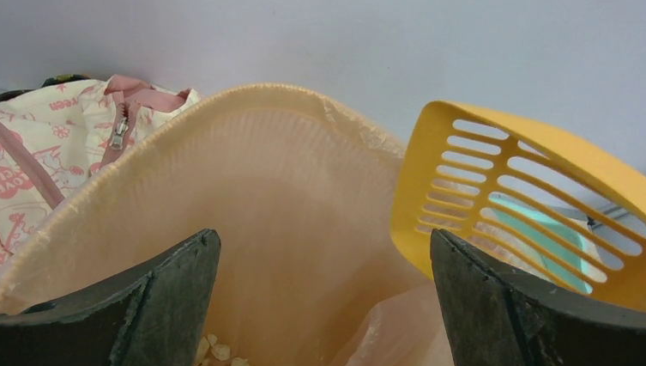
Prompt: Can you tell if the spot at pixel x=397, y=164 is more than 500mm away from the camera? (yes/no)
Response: no

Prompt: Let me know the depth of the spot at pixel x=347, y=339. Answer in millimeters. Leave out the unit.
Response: 339

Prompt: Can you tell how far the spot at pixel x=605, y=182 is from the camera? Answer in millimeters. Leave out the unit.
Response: 111

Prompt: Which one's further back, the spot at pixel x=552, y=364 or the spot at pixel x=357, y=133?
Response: spot at pixel x=357, y=133

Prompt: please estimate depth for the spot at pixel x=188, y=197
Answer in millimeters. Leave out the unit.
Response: 246

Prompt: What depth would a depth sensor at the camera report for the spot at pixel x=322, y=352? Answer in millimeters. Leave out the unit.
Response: 355

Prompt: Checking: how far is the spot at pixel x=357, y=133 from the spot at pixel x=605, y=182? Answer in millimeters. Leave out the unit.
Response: 164

